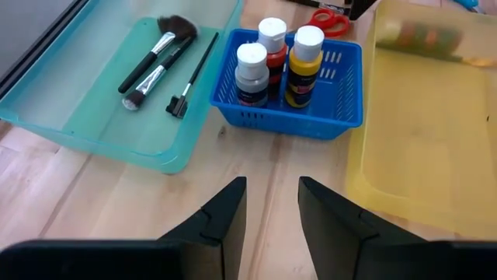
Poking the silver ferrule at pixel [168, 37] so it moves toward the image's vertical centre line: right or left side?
Left

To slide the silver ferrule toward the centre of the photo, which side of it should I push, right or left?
Left

